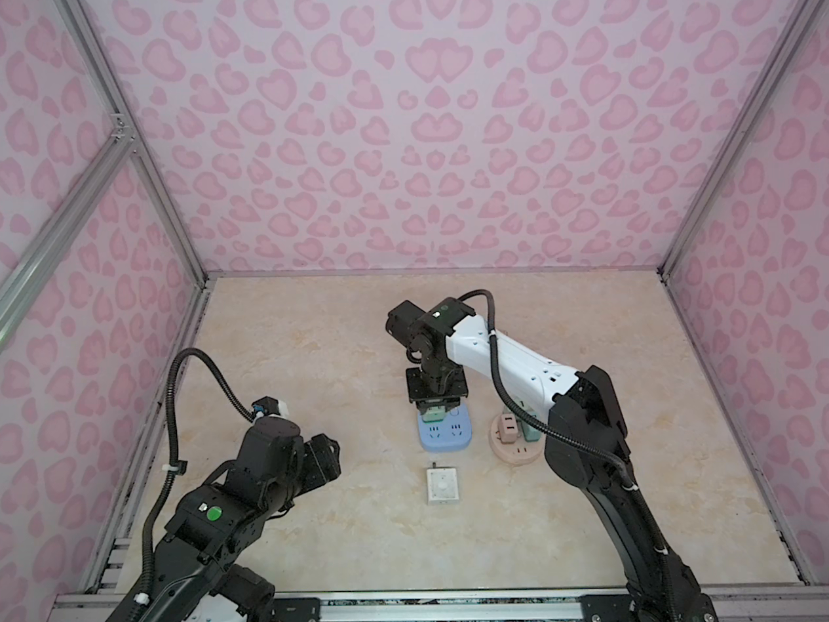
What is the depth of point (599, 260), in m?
1.248
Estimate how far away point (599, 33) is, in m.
0.856
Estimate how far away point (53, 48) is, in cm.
77.8
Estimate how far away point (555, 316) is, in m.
1.140
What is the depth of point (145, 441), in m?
0.997
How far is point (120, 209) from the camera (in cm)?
95.6
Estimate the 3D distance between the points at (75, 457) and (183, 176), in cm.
59.0
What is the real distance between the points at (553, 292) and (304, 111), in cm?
69.4
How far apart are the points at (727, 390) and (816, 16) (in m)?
0.697
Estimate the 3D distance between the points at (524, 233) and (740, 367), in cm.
53.9
